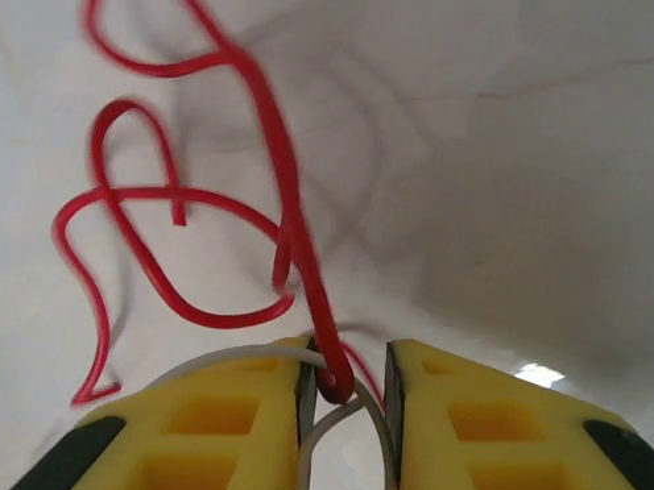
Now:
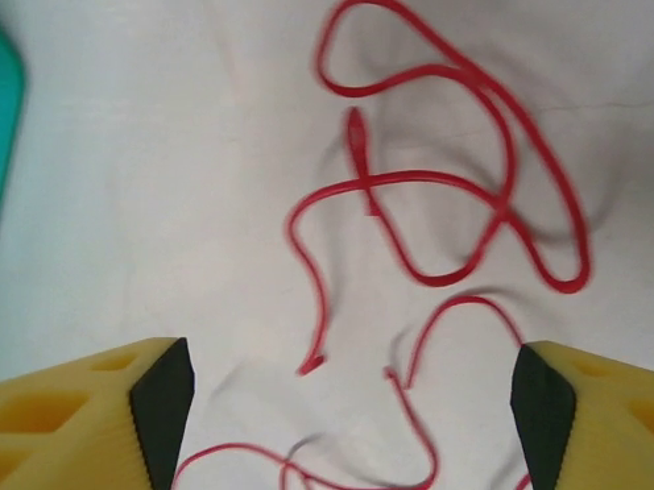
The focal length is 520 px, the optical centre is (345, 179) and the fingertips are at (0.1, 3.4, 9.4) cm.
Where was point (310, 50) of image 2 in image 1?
[77, 2]
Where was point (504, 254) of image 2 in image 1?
[343, 281]
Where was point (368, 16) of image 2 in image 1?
out of view
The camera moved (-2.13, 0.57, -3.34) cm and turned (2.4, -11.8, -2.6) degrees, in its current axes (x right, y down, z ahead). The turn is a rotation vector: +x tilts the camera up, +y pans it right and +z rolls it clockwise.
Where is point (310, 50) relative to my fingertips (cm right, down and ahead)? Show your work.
Match in image 1: (77, 2)
Lens distortion: small
Without the rotation = (77, 2) rotated by (-2.4, 11.8, 2.6) degrees = (210, 30)
Parallax in x = 210 - 310 = -100 px
Pixels from centre = 210 - 345 = -135 px
Depth = (focal length * move right - pixels from centre * move ahead) / parallax = (520 * (-2.13) - (-135) * (-3.34)) / (-100) = (-1107.6 - 450.9) / (-100) = -1558.5 / (-100) = 15.6 cm
Right of the camera = (x - centre x) * depth / focal length = (310 - 345) * 15.6 / 520 = -1.1 cm
Down from the camera = (y - centre y) * depth / focal length = (50 - 179) * 15.6 / 520 = -3.9 cm
Offset = (right, down, depth) - fingertips = (-1.1, -3.9, 15.6) - (0.1, 3.4, 9.4) = (-1.2, -7.3, 6.2) cm
Between the fingers? no
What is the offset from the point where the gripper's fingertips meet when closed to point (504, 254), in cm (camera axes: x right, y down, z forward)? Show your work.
Match in image 1: (343, 281)
Lens distortion: small
Without the rotation = (343, 281) rotated by (-2.4, 11.8, 2.6) degrees = (447, 308)
Parallax in x = 447 - 504 = -57 px
Pixels from centre = 447 - 345 = 102 px
Depth = (focal length * move right - pixels from centre * move ahead) / parallax = (520 * (-2.13) - 102 * (-3.34)) / (-57) = (-1107.6 - (-340.68)) / (-57) = -766.92 / (-57) = 13.5 cm
Right of the camera = (x - centre x) * depth / focal length = (504 - 345) * 13.5 / 520 = 4.1 cm
Down from the camera = (y - centre y) * depth / focal length = (254 - 179) * 13.5 / 520 = 1.9 cm
Offset = (right, down, depth) - fingertips = (4.1, 1.9, 13.5) - (0.1, 3.4, 9.4) = (4.0, -1.5, 4.1) cm
Between the fingers? no
